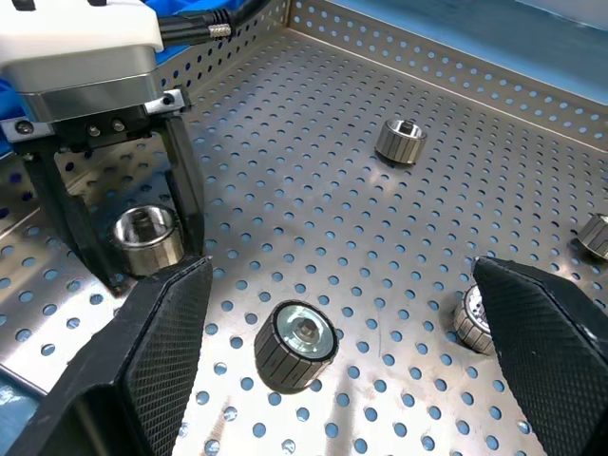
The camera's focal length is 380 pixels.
<question>Which lies at the greater depth: the spot at [30, 150] or the spot at [521, 97]?</question>
<answer>spot at [521, 97]</answer>
<question>In this picture, how far from the camera is the spot at [153, 194] in cm? Digits only.</question>
<answer>25.0</answer>
<question>What's the distance between the spot at [521, 97] and the spot at [30, 150] in cm? Digits only.</question>
<answer>43.4</answer>
<question>Which is at a greater distance from the camera, the spot at [55, 22] or the spot at [215, 404]?</question>
<answer>spot at [215, 404]</answer>
<question>How far into the scene is the spot at [229, 284], counting from the camera in cm? Digits only.</question>
<answer>21.9</answer>
<question>Along the viewing direction, how far away is the spot at [295, 230] in cm? Digits only.</question>
<answer>25.4</answer>
